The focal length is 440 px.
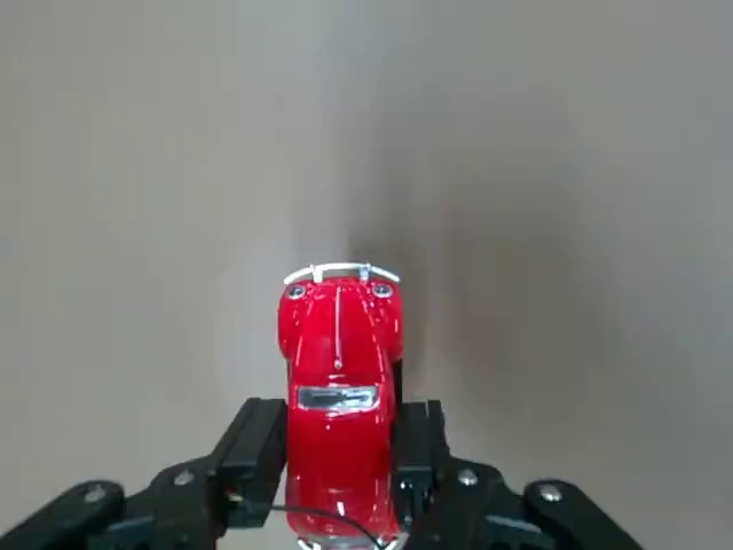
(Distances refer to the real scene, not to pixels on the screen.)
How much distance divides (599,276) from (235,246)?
226 millimetres

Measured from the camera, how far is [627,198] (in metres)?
0.267

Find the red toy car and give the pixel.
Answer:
[339,390]

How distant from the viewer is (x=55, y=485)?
287 millimetres

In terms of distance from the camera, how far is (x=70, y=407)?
28.6cm

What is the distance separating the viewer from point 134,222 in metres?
0.282

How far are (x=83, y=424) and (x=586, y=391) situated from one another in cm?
32.1

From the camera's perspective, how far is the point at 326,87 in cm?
27.5

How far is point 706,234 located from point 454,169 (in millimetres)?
157

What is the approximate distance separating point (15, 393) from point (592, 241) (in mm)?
381

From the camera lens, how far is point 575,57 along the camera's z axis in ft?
0.876

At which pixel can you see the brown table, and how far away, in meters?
(549, 171), 0.269 meters

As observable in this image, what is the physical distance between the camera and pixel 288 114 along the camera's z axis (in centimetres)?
27.6

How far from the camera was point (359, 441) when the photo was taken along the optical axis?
125 millimetres

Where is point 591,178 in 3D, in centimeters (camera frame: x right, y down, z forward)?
(13.5, -6.2, 26.8)

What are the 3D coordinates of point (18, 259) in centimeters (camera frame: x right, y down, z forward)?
(-22.9, -1.3, 28.6)
